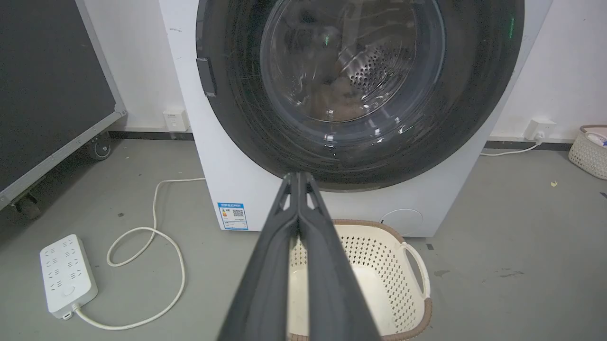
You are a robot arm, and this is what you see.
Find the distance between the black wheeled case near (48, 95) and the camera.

715 millimetres

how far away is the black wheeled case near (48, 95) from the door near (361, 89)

990 millimetres

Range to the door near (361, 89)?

458 millimetres

